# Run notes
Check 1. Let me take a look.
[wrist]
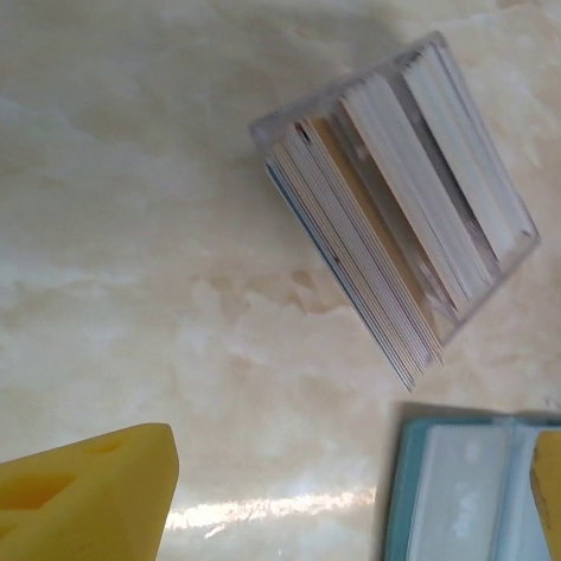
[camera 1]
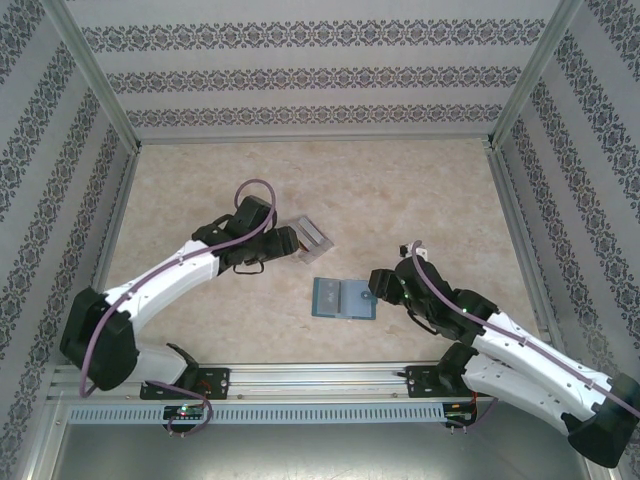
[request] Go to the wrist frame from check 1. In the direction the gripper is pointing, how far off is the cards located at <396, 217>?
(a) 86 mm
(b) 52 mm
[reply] a
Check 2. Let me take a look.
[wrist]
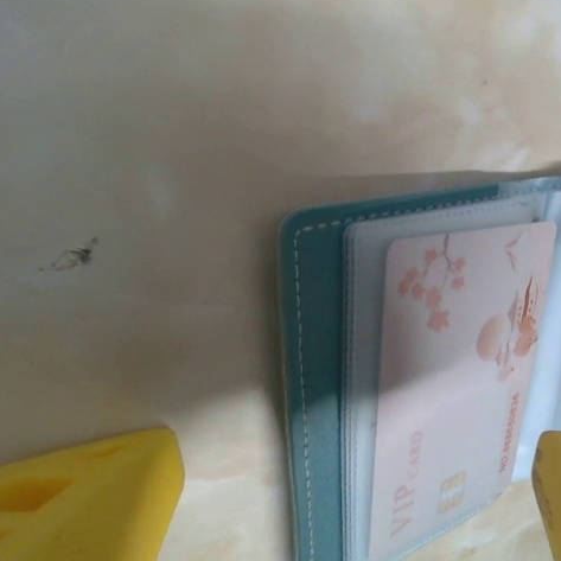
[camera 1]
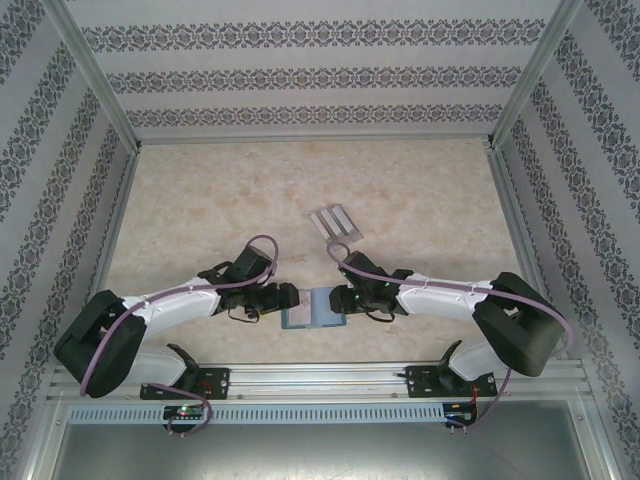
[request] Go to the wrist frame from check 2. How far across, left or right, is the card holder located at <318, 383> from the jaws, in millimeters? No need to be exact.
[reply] Left by 8 mm
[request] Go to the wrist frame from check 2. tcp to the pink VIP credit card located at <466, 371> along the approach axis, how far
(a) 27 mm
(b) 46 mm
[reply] a
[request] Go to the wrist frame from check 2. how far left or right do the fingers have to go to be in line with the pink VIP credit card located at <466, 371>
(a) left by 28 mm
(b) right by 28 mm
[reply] b
